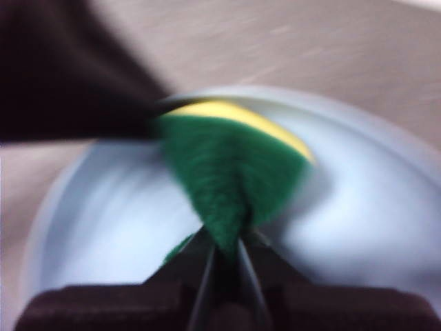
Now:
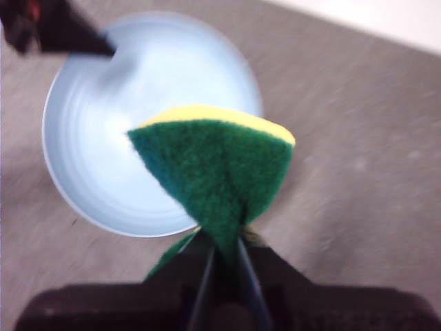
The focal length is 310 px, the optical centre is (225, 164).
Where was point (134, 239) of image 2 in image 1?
hidden
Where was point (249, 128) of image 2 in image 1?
moved
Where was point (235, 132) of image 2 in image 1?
moved
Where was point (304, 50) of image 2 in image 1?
[403, 29]
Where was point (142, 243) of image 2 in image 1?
hidden
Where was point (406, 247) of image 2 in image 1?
out of view
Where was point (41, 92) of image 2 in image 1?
hidden
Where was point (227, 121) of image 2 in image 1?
moved
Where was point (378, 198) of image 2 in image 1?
out of view
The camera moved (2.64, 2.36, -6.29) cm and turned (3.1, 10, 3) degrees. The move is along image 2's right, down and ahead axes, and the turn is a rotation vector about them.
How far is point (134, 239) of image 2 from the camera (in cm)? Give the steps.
Match in image 1: hidden, so can't triangulate
Depth by eye ≈ 38.6 cm
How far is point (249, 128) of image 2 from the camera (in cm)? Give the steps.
Match in image 1: it moved, so can't triangulate
Depth by eye ≈ 10.9 cm
